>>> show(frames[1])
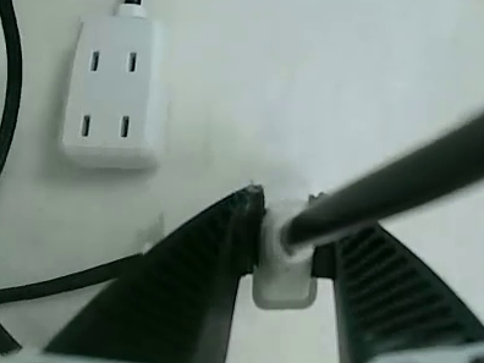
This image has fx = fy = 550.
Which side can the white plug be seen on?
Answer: Left
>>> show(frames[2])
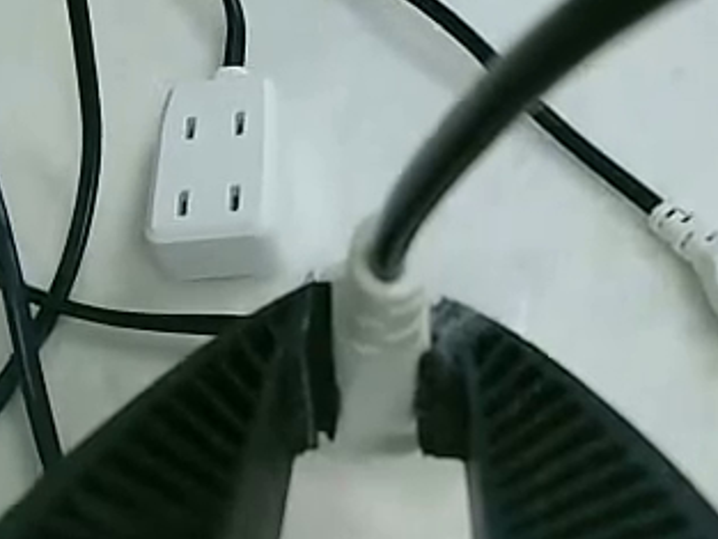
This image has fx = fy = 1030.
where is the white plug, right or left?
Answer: Left
